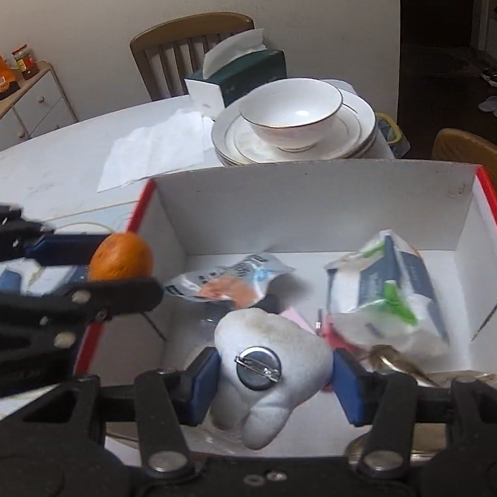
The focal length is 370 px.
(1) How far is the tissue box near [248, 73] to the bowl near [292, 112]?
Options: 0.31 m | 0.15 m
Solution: 0.15 m
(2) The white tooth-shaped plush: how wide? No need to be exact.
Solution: 0.04 m.
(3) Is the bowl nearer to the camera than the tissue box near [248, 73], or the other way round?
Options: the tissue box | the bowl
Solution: the bowl
